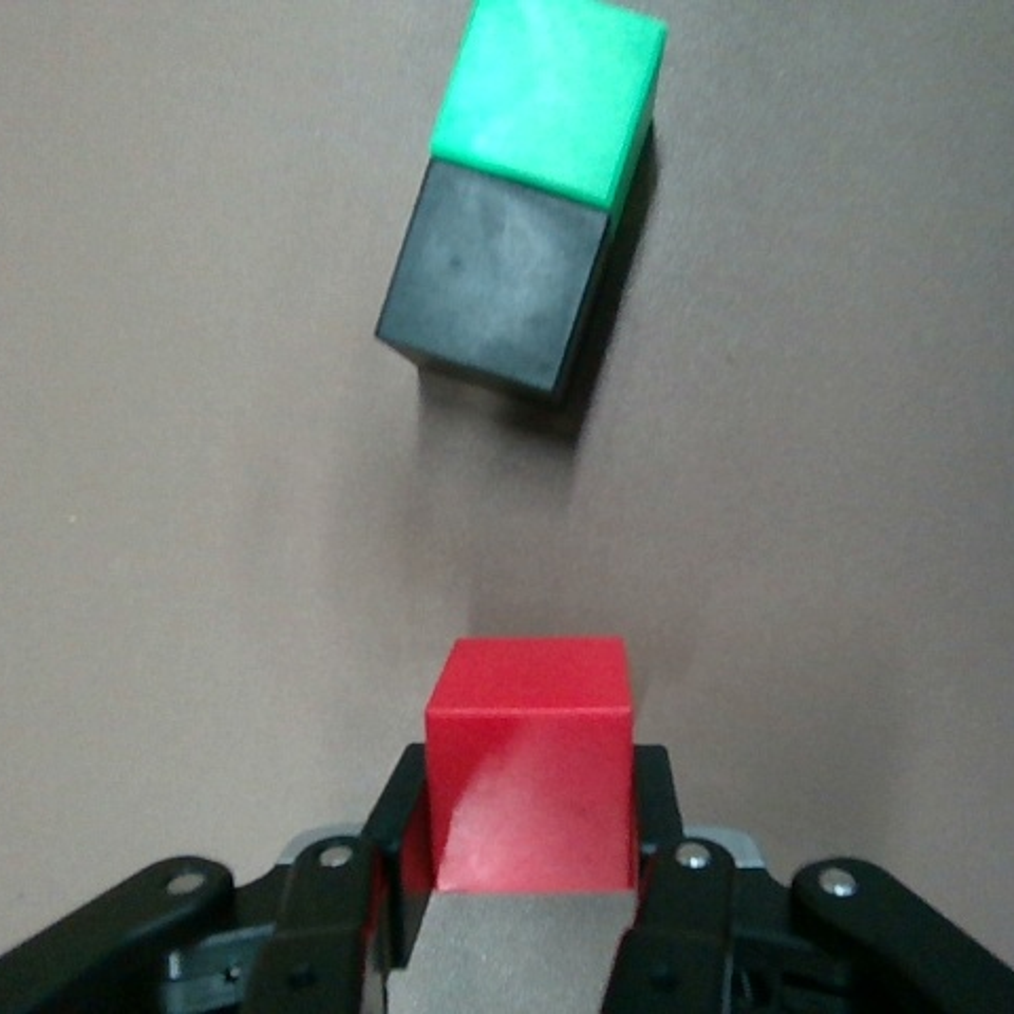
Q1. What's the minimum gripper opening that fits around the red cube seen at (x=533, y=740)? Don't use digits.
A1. three centimetres

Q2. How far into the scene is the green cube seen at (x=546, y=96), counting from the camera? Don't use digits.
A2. sixteen centimetres

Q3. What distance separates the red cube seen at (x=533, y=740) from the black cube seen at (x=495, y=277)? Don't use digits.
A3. nine centimetres

